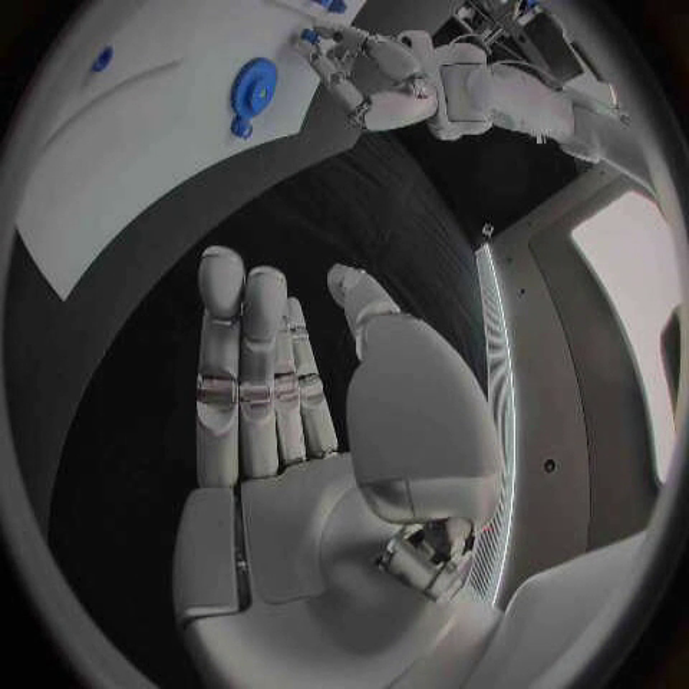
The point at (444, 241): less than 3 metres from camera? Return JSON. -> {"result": true}
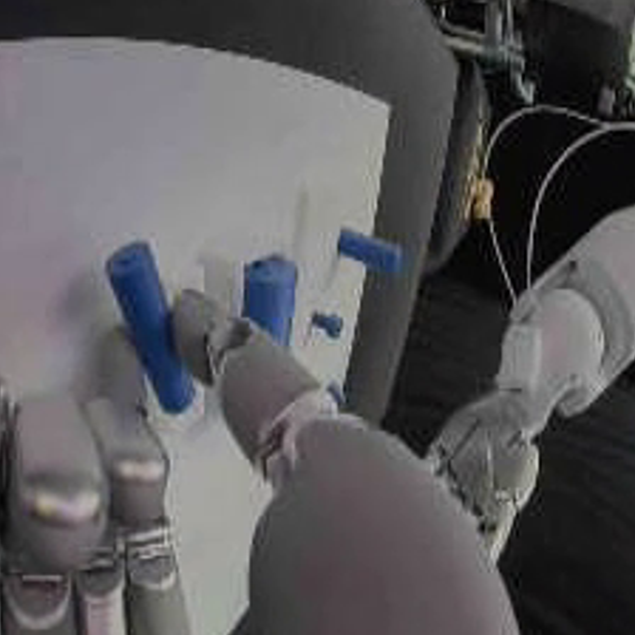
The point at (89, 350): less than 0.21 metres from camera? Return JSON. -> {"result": true}
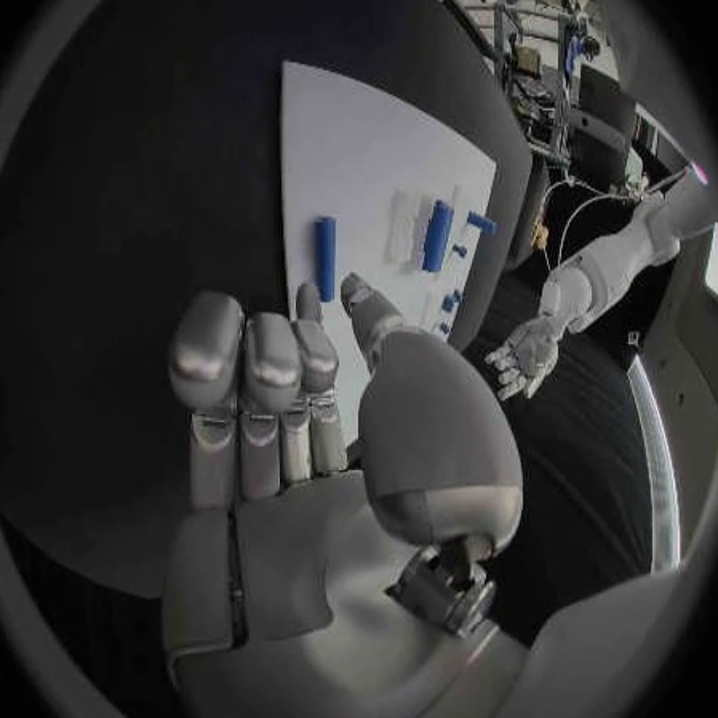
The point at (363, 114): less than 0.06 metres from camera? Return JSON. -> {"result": false}
